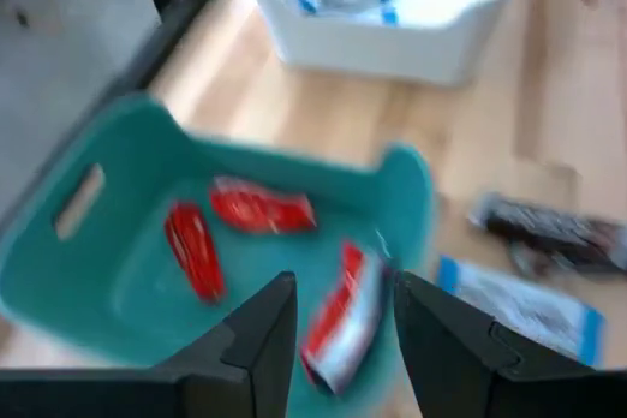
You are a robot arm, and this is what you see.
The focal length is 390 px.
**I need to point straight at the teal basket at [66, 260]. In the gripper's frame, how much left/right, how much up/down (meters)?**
Left 0.15 m, down 0.04 m.

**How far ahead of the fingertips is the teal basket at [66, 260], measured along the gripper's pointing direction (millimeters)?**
Around 109 mm.

